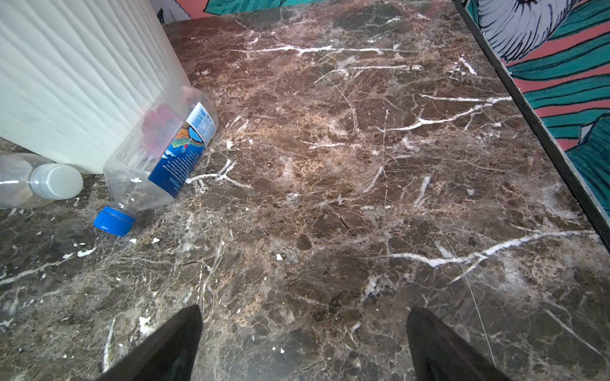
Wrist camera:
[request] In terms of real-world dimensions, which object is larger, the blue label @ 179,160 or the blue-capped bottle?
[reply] the blue-capped bottle
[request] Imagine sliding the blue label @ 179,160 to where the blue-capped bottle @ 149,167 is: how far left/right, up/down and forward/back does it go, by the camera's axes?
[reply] 16 mm left, 10 mm down, 25 mm back
